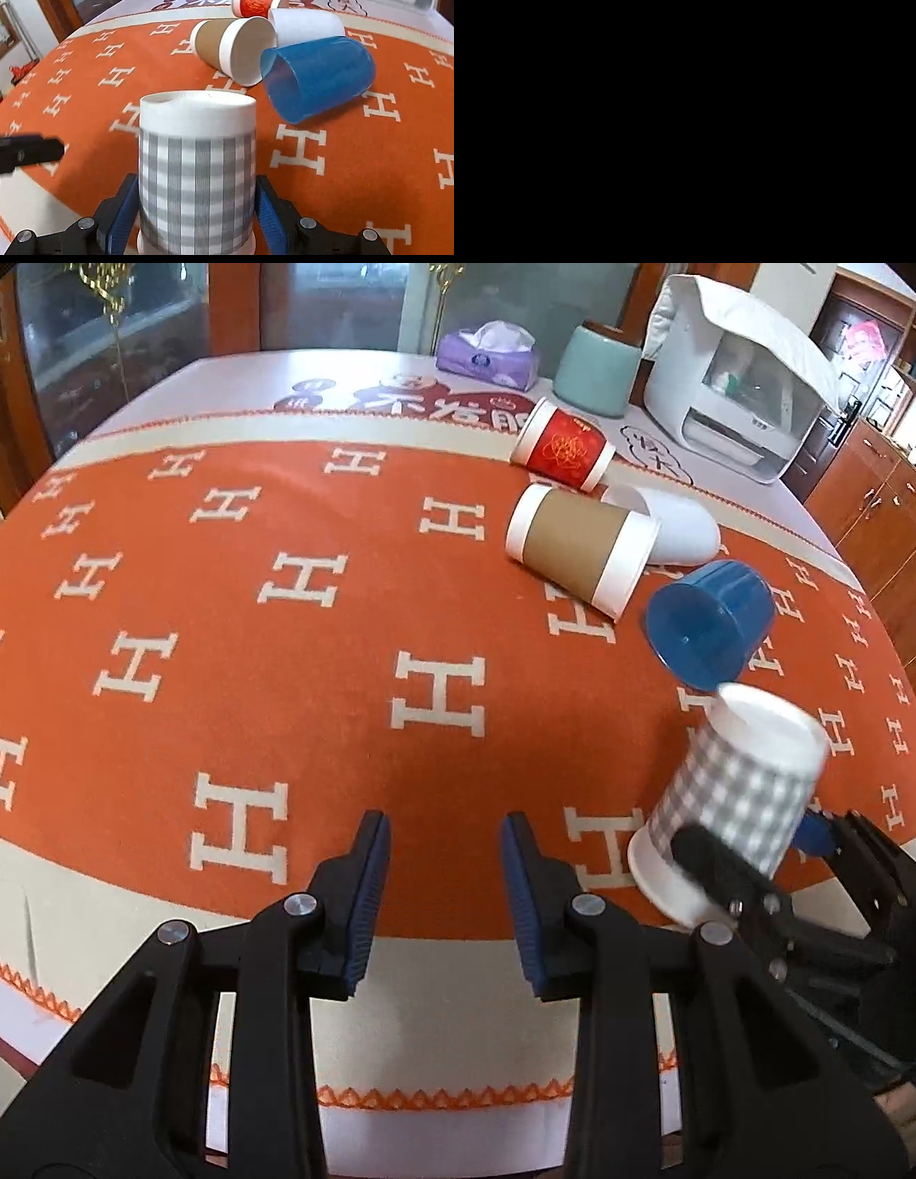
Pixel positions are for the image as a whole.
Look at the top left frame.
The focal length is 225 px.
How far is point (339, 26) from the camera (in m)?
0.21
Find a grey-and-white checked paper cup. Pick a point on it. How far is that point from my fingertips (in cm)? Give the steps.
Where the fingertips would meet: at (197, 187), depth ~ 12.9 cm
Grey-and-white checked paper cup: at (197, 188), depth ~ 8.3 cm
Forward = object depth - fingertip depth = 8.3 - 12.9 = -4.6 cm
Right of the fingertips ~ -0.1 cm
Down from the fingertips ~ -1.3 cm
Total distance = sqrt(forward**2 + right**2 + down**2) = sqrt((-4.6)**2 + (-0.1)**2 + (-1.3)**2) = 4.8 cm
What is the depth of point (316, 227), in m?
0.07
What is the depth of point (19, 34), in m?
1.16
